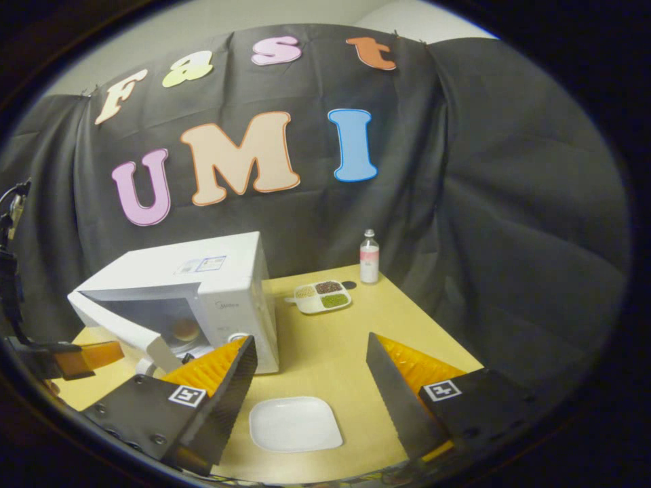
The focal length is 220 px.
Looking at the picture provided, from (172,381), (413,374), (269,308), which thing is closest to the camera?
(172,381)

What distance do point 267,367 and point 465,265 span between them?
0.788 m

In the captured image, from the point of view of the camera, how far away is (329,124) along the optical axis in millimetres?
589

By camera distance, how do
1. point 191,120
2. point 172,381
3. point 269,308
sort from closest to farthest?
point 172,381
point 269,308
point 191,120

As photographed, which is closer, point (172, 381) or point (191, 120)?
point (172, 381)

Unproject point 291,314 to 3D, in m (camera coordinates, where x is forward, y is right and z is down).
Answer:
(0.547, -0.088, 0.217)

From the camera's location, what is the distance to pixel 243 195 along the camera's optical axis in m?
0.620

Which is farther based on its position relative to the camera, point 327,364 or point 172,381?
point 327,364

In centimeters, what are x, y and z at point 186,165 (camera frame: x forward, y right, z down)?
(53.6, -43.4, -28.8)

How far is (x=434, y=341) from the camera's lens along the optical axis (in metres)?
0.396

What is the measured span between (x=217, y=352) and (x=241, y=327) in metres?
0.199

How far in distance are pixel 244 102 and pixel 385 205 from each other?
2.040 feet

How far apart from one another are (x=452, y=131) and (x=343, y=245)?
26.31 inches

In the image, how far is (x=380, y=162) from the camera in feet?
2.220

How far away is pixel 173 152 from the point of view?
1.663 feet

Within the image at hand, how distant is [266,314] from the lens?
349 mm

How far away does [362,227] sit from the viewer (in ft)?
2.454

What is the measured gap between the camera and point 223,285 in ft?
0.869

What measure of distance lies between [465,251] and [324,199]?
57.8 cm

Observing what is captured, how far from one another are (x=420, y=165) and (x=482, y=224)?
329mm

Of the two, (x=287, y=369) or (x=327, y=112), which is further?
(x=327, y=112)

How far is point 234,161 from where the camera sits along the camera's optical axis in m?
0.570

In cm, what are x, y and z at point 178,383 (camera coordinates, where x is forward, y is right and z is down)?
(6.3, -6.8, 7.6)
